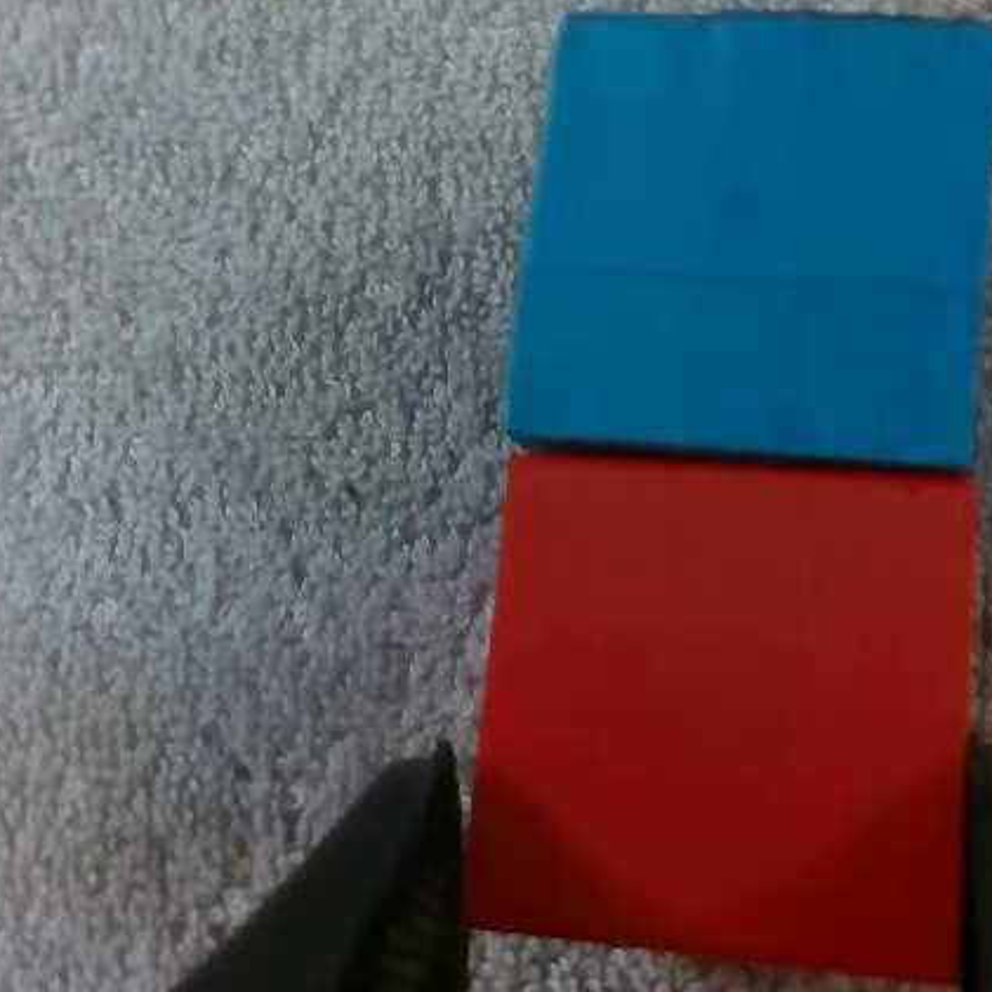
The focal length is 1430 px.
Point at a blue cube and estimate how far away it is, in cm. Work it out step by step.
Location: (752, 279)
Opposite edges: (531, 219), (987, 246)
Span in the image = √((987 − 531)² + (246 − 219)²) = 457 px
Actual span ≈ 3.9 cm
Distance = focal length × actual span ÷ span in the image = 1430 × 3.9 ÷ 457 = 12.2 cm
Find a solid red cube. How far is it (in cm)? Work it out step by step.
Location: (719, 755)
Opposite edges: (486, 698), (965, 730)
Span in the image = √((965 − 486)² + (730 − 698)²) = 480 px
Actual span ≈ 3.8 cm
Distance = focal length × actual span ÷ span in the image = 1430 × 3.8 ÷ 480 = 11.3 cm
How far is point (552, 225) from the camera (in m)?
0.125
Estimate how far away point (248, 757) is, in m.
0.162
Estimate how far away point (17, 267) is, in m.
0.181
